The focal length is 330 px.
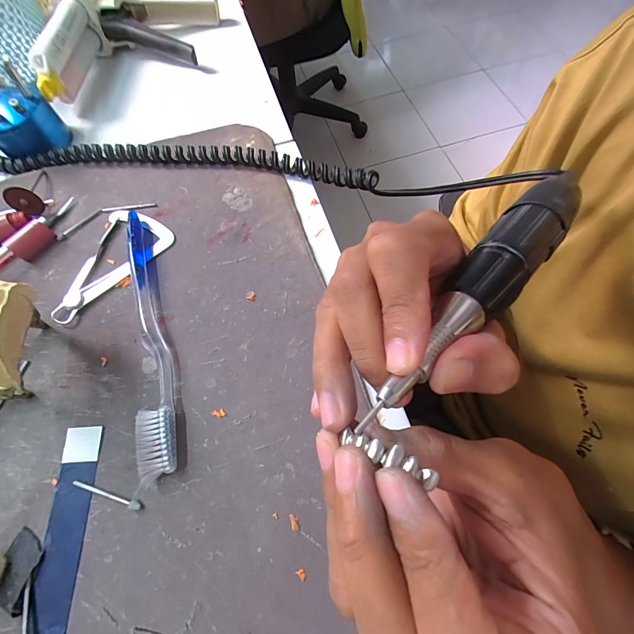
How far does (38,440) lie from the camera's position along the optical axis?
195mm

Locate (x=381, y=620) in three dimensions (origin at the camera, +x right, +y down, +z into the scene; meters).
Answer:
(0.016, 0.075, 0.080)

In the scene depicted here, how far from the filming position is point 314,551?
16.4 centimetres

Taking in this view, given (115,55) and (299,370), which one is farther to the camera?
(115,55)

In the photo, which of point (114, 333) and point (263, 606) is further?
point (114, 333)

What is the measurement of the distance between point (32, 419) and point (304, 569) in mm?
184

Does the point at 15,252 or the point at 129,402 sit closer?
the point at 129,402

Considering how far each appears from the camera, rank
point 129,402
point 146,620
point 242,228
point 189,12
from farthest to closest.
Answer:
point 189,12 → point 242,228 → point 129,402 → point 146,620

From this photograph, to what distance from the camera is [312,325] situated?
216 millimetres

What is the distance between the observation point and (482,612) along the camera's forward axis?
0.07 meters

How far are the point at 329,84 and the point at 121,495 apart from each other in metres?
1.70

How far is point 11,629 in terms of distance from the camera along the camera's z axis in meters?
0.16

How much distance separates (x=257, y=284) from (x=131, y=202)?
13.8 cm

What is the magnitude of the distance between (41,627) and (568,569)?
230 millimetres

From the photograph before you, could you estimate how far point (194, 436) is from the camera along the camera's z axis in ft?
0.63

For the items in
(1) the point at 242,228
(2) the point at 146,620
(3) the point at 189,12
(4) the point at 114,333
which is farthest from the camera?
(3) the point at 189,12

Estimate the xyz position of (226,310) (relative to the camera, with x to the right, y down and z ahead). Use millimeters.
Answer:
(-62, -5, 223)

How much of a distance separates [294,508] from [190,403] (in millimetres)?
85

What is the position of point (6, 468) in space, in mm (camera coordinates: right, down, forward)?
(-180, 88, 189)

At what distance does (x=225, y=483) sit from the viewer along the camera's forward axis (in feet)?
0.59

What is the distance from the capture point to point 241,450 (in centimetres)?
18.6

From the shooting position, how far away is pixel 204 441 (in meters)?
0.19

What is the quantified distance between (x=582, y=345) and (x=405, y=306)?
7.77 inches
